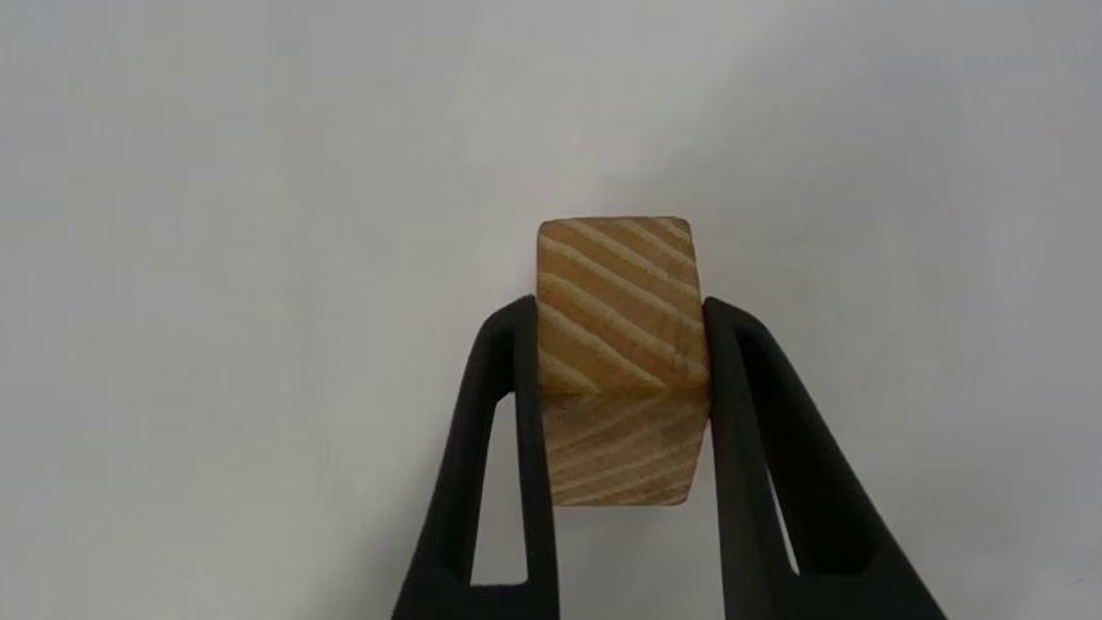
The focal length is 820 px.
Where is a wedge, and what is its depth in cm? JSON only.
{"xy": [619, 358], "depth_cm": 11.9}
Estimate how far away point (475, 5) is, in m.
0.149
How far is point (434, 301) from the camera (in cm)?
15.5
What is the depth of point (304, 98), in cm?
15.2
